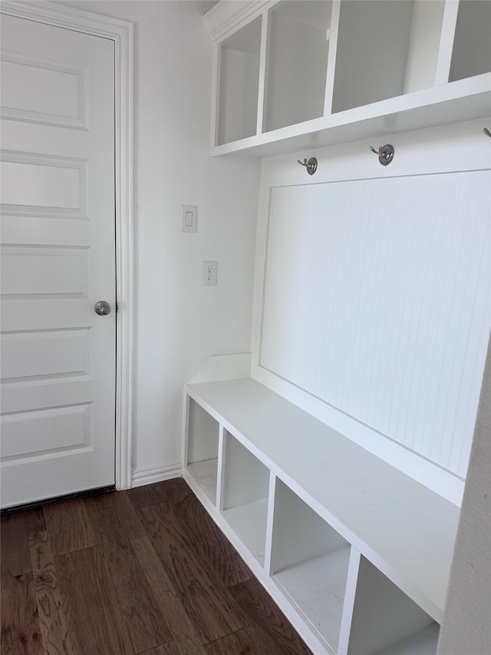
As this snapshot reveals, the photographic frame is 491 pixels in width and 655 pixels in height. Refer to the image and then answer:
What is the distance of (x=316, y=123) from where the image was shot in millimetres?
1523

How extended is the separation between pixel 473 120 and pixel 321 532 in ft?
5.03

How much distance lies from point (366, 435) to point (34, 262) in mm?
1516

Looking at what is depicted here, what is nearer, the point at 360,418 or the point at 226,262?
the point at 360,418

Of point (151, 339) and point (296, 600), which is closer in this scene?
point (296, 600)

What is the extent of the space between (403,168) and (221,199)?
972 millimetres

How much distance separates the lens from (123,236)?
6.86 feet

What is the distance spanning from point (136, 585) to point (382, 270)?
1.47m

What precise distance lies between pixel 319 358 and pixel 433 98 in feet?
3.72

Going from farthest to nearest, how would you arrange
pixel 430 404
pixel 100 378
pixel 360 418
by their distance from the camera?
pixel 100 378, pixel 360 418, pixel 430 404

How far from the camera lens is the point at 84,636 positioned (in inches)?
59.5

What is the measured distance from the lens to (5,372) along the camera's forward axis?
200 centimetres

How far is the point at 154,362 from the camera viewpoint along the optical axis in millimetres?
2301

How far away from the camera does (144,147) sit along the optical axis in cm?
207

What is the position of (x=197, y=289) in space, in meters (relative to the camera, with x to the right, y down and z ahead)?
(-0.24, -0.19, 2.32)

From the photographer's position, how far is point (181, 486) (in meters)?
2.39

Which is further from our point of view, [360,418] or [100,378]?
[100,378]

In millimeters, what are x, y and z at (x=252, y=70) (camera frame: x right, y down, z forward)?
(31, -1203, 2189)

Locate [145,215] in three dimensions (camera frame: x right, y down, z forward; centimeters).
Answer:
(-45, -51, 212)

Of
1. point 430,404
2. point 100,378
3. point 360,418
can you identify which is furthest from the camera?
point 100,378

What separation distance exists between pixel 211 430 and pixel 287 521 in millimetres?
847

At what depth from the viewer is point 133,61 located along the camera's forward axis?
1964 mm

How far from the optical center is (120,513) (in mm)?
2146
